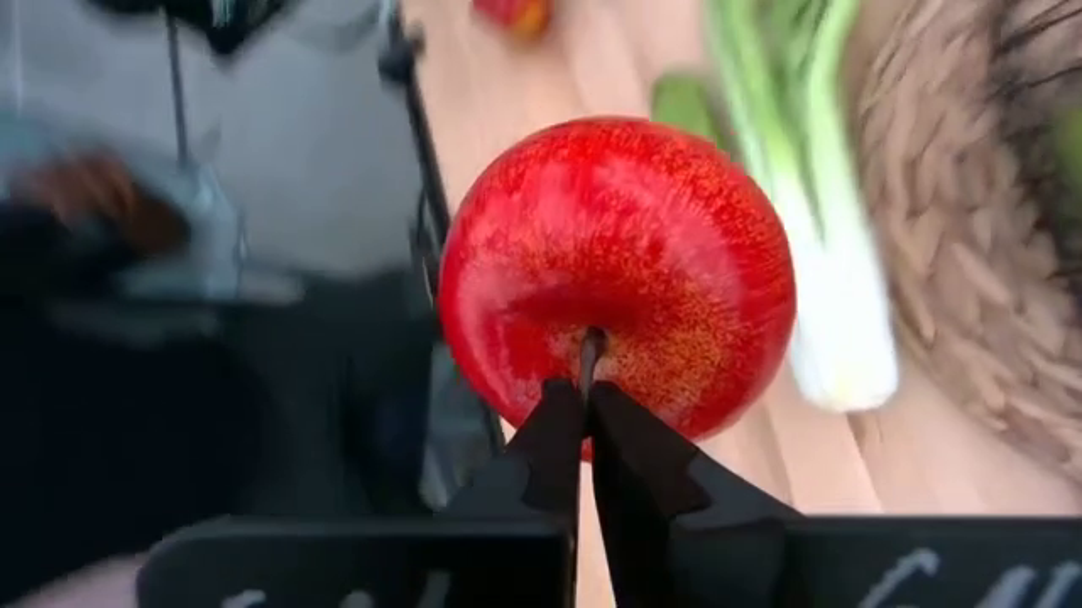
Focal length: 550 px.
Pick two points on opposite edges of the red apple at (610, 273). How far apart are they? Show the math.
True size ~ 7.9 cm
Endpoints: (444, 263), (793, 286)
Apparent size = sqrt((793 - 444)**2 + (286 - 263)**2) = 350 px
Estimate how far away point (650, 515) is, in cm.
6.5
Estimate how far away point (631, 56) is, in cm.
41.6
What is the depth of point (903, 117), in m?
0.32
